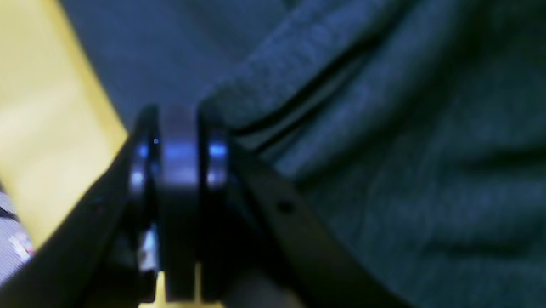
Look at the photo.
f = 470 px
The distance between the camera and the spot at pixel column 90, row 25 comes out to 190mm.
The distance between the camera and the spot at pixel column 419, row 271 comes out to 174mm.
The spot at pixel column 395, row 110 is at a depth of 168mm.
